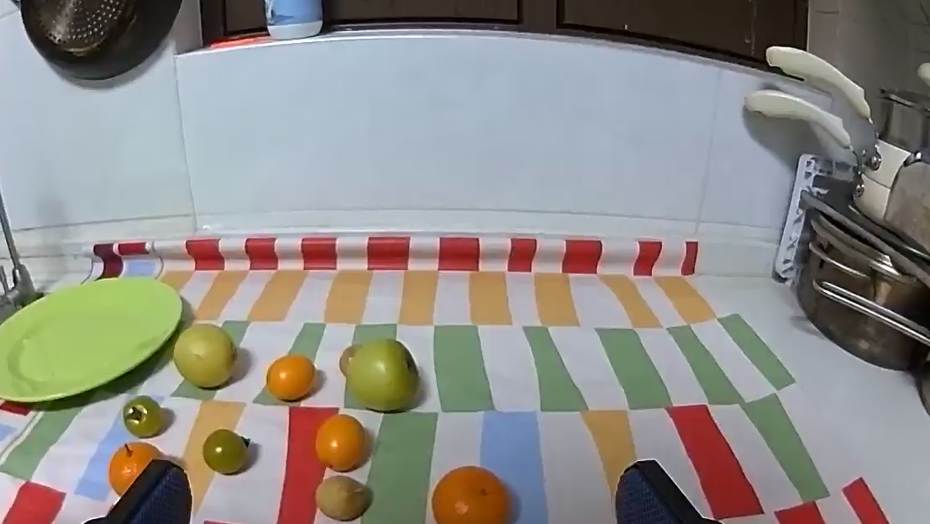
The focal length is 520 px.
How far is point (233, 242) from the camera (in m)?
0.545
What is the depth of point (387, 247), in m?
0.542
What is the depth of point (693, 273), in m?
0.537
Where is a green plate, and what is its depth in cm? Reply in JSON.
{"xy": [85, 335], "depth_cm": 43.8}
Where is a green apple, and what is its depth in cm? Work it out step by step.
Location: (379, 369)
Endpoints: (372, 341), (392, 410)
Size in pixels = √((392 − 372)² + (410 − 341)²) = 72 px
True size ≈ 4.9 cm
Depth = focal length × true size ÷ size in pixels = 520 × 4.9 ÷ 72 = 35.4 cm
